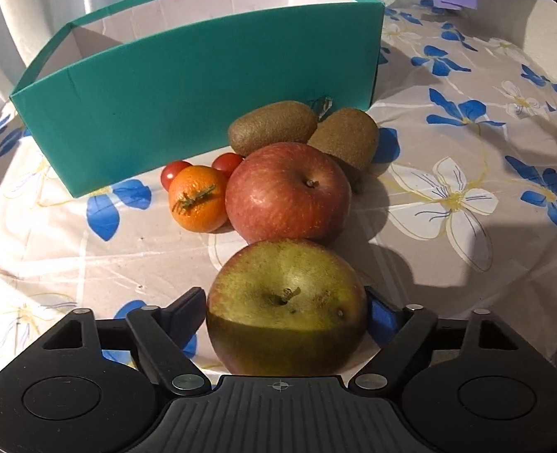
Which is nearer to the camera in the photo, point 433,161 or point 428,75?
point 433,161

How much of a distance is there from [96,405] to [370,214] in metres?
0.189

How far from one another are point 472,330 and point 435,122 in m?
0.240

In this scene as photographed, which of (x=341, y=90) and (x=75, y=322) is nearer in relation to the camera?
(x=75, y=322)

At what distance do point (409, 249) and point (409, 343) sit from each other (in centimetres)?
12.3

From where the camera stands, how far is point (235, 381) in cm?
6.2

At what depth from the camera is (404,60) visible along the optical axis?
332mm

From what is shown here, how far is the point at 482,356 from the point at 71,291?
225 millimetres

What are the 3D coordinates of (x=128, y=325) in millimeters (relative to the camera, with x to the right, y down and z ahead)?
(-47, 31, 86)

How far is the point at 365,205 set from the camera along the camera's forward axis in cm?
20.7

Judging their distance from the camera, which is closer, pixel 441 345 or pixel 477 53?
pixel 441 345

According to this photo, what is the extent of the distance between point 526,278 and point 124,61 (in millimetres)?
307

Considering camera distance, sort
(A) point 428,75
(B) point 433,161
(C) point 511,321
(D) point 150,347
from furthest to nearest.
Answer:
(A) point 428,75 → (B) point 433,161 → (C) point 511,321 → (D) point 150,347

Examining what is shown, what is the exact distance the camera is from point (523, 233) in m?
0.187

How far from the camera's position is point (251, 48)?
18.3 centimetres

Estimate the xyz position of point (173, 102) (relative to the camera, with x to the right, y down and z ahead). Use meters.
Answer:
(-0.073, -0.086, 0.195)

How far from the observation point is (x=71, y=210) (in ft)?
0.705

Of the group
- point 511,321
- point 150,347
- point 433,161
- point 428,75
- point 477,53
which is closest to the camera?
point 150,347

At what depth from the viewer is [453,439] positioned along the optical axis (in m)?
0.040

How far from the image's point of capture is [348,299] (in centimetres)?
11.0

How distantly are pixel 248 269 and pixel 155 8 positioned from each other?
0.347m

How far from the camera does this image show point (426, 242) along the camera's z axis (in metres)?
0.189

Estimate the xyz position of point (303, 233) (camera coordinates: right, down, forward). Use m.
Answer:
(0.012, 0.003, 0.149)
